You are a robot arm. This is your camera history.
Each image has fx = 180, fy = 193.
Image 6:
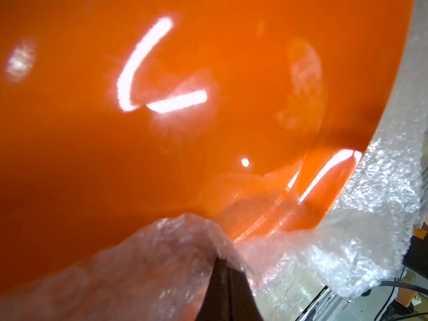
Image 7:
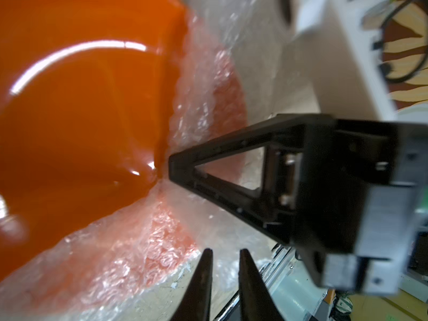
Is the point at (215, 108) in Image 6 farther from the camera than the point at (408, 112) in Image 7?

no

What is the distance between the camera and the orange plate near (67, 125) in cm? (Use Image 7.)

~9 centimetres

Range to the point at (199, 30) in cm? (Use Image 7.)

~11 centimetres

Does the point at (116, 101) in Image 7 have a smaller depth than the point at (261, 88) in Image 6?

no

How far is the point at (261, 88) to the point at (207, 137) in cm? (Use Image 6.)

~3 centimetres

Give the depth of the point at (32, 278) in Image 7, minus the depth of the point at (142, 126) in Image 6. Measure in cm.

3 centimetres

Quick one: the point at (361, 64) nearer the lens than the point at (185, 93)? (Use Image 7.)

yes

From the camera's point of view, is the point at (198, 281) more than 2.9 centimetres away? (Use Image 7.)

yes

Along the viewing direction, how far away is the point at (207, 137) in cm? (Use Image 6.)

~7 centimetres

